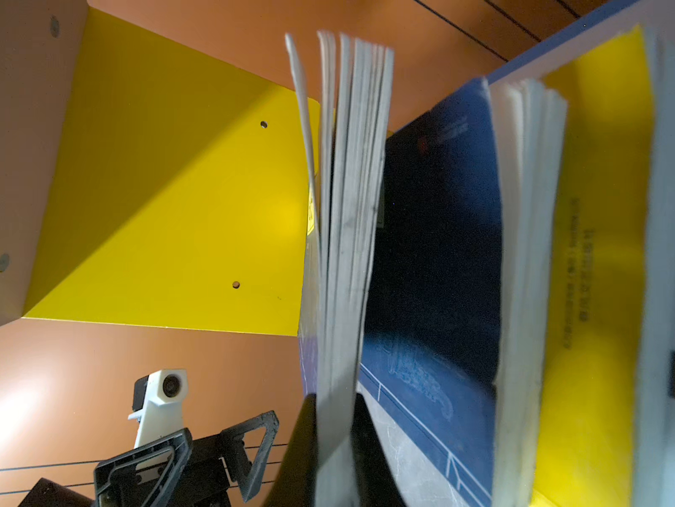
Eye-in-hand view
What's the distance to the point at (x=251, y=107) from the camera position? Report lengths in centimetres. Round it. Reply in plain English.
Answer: The point at (x=251, y=107) is at a depth of 23 centimetres.
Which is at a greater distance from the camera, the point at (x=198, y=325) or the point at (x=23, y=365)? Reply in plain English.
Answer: Comparing the point at (x=198, y=325) with the point at (x=23, y=365), the object at greater depth is the point at (x=23, y=365).
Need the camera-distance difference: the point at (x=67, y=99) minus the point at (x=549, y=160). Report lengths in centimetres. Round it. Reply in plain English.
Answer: The point at (x=67, y=99) sits deeper in the scene than the point at (x=549, y=160), by 9 centimetres.
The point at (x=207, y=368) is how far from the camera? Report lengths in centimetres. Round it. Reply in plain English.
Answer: The camera depth at the point at (x=207, y=368) is 55 centimetres.
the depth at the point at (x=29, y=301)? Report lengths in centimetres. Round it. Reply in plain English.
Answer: The camera's distance to the point at (x=29, y=301) comes out to 18 centimetres.
